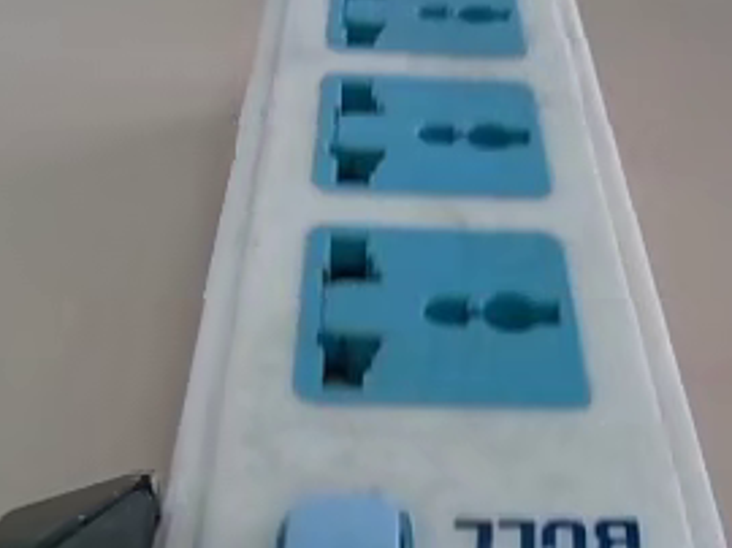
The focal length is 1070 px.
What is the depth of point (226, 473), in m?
0.11
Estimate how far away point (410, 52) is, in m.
0.17
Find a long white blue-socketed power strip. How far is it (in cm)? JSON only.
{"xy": [459, 429], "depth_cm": 11.1}
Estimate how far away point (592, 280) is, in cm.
13.1
